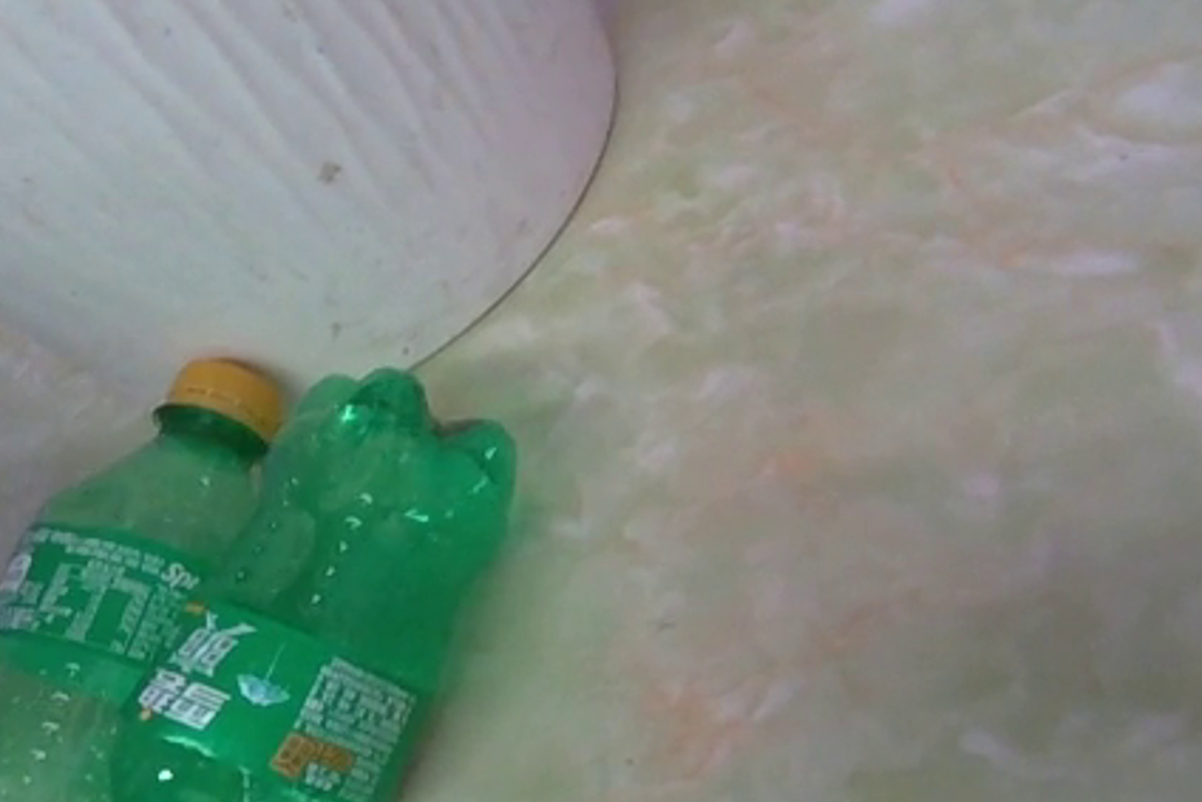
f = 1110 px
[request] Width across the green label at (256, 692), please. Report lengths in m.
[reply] 0.030 m.
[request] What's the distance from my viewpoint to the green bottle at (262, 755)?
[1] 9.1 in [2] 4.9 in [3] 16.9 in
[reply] 1
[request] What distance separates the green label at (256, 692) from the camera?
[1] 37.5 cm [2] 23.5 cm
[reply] 2
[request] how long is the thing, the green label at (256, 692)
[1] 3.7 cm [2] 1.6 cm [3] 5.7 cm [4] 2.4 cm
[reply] 3
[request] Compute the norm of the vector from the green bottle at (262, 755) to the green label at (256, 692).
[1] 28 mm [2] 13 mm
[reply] 2
